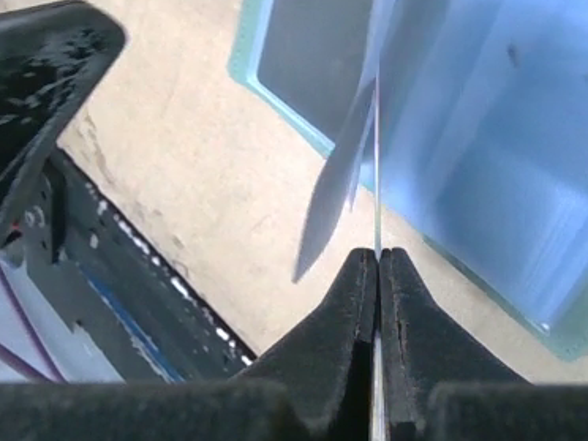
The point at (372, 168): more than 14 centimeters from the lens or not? yes
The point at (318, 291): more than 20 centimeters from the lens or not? yes
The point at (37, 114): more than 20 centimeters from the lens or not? no
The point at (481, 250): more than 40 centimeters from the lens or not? no
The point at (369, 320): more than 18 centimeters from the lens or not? no
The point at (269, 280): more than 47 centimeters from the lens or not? no
